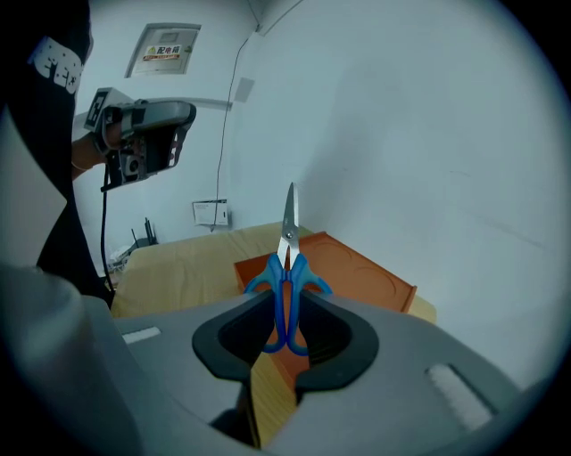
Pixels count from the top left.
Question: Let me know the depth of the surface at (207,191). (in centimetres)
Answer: 102.1

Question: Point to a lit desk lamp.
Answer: Not in the image.

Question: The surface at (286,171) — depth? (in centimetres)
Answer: 56.5

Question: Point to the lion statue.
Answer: Not in frame.

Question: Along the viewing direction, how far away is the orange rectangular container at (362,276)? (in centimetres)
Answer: 22.2

